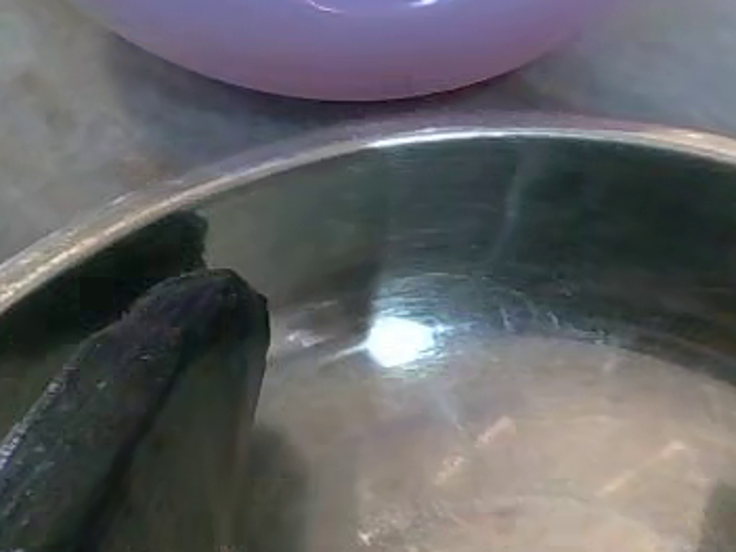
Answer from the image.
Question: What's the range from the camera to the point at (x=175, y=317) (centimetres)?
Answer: 8.2 cm

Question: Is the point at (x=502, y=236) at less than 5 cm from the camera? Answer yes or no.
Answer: no

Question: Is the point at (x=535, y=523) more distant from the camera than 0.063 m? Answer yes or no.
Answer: yes

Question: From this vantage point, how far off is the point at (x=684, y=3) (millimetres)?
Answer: 176 mm

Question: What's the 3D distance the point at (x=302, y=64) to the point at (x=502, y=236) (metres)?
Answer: 0.038 m

